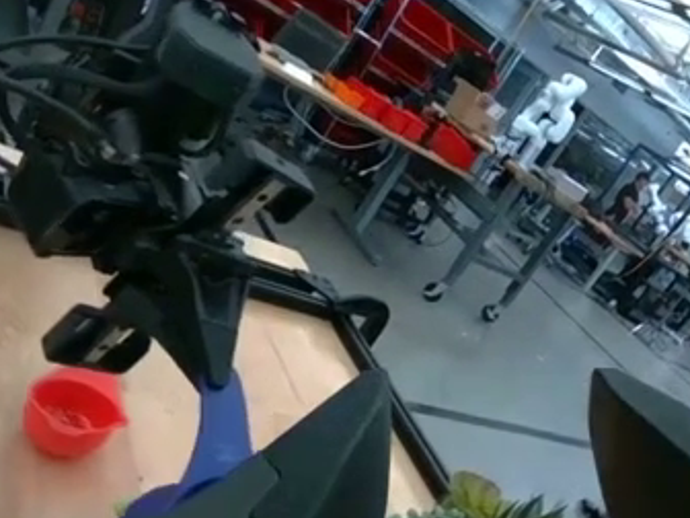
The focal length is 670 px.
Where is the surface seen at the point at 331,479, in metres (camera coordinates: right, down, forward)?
(-0.001, 0.023, 0.067)

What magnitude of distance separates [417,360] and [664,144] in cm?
323.8

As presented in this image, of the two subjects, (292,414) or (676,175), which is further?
(676,175)

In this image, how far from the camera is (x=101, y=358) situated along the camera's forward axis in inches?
16.72

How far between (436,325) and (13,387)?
325.9cm

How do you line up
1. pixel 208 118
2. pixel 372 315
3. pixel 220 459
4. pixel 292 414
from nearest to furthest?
pixel 220 459 < pixel 208 118 < pixel 292 414 < pixel 372 315

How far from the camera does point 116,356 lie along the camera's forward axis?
16.90 inches

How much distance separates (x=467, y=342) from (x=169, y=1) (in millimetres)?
3391

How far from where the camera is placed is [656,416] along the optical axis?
0.08 m

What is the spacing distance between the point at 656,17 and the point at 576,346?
8.801 feet

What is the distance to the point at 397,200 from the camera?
4.94 meters

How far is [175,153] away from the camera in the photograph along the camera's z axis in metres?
0.42

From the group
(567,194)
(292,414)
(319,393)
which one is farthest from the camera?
(567,194)

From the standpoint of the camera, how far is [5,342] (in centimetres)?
52.2

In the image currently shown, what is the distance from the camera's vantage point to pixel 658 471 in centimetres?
7.6

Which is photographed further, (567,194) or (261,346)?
(567,194)

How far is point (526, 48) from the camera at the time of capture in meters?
5.32

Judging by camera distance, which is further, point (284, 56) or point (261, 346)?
point (284, 56)

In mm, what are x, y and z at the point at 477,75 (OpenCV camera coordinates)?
(929, -1278, 4581)

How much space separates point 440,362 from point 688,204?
9.560 ft

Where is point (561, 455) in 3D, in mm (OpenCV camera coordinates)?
(1048, 950, 3081)

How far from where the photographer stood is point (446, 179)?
4.08 metres

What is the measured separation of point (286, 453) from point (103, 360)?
0.38 meters
